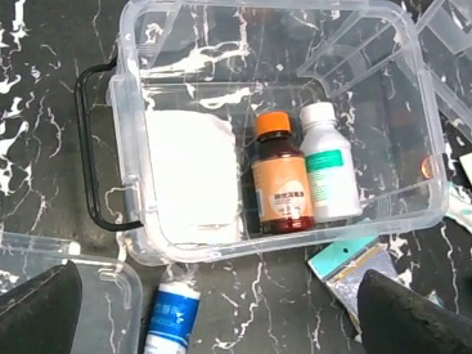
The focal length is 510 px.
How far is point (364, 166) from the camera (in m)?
0.433
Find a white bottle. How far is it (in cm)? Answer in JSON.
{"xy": [327, 149], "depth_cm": 41.7}
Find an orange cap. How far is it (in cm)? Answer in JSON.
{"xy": [270, 121], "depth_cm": 41.5}
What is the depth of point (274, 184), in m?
0.401
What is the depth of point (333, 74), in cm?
44.4
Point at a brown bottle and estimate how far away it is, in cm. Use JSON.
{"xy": [278, 166], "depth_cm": 40.2}
